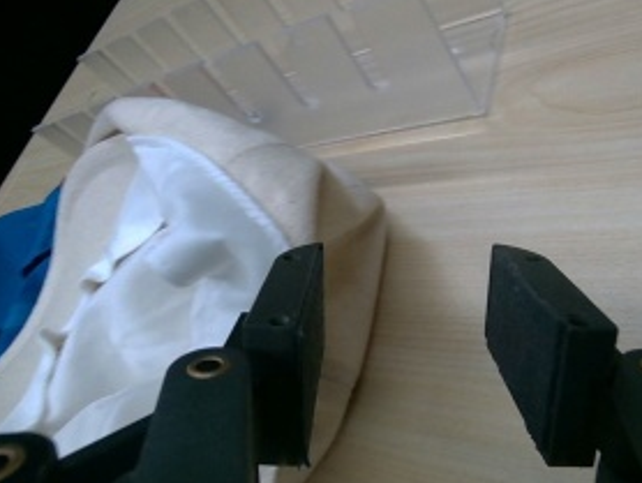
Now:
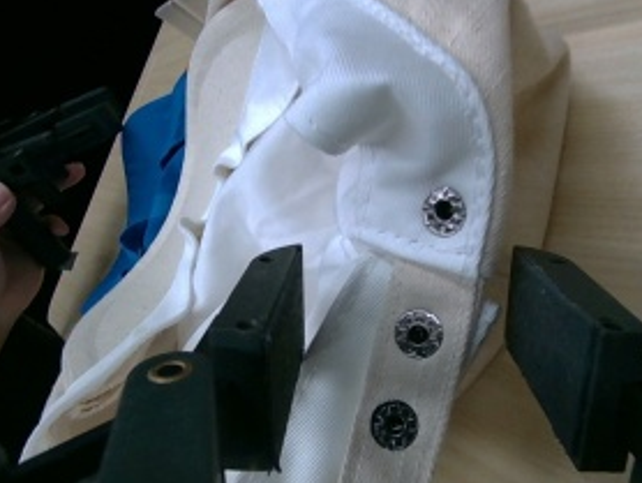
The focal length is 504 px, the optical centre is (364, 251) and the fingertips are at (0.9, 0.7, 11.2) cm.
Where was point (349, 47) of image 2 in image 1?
[199, 209]
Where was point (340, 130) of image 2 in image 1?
[187, 269]
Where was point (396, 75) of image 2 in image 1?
[230, 231]
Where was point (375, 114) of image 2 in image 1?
[219, 253]
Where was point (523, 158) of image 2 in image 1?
[347, 284]
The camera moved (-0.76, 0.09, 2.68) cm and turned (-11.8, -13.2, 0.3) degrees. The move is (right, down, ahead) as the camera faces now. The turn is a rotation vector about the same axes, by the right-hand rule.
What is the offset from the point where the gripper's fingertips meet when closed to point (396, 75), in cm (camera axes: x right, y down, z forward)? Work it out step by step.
In image 1: (230, 231)
Lens distortion: small
Corrected for the turn = (230, 231) rotated by (11.8, 13.2, -0.3) degrees = (347, 127)
Disparity in y = 127 - 75 = 52 px
Pixels from centre = 127 - 251 = -124 px
Depth = (focal length × move down - pixels from centre × move ahead) / disparity = (504 × 0.09 - (-124) × 2.68) / 52 = (45.36 - (-332.32)) / 52 = 377.68 / 52 = 7.3 cm
Right of the camera = (x - centre x) × depth / focal length = (396 - 364) × 7.3 / 504 = 0.5 cm
Down from the camera = (y - centre y) × depth / focal length = (75 - 251) × 7.3 / 504 = -2.5 cm
Offset = (right, down, depth) - fingertips = (0.5, -2.5, 7.3) - (0.9, 0.7, 11.2) = (-0.4, -3.2, -3.9) cm
Is that point where the fingertips would close? no
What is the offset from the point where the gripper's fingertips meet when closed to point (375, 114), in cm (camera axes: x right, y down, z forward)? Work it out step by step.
In image 1: (219, 253)
Lens distortion: small
Corrected for the turn = (219, 253) rotated by (11.8, 13.2, -0.3) degrees = (337, 150)
Disparity in x = 337 - 375 = -38 px
Pixels from centre = 337 - 364 = -27 px
Depth = (focal length × move right - pixels from centre × move ahead) / disparity = (504 × (-0.76) - (-27) × 2.68) / (-38) = (-383.04 - (-72.36)) / (-38) = -310.68 / (-38) = 8.2 cm
Right of the camera = (x - centre x) × depth / focal length = (375 - 364) × 8.2 / 504 = 0.2 cm
Down from the camera = (y - centre y) × depth / focal length = (114 - 251) × 8.2 / 504 = -2.2 cm
Offset = (right, down, depth) - fingertips = (0.2, -2.2, 8.2) - (0.9, 0.7, 11.2) = (-0.7, -2.9, -3.0) cm
Is that point where the fingertips would close? no
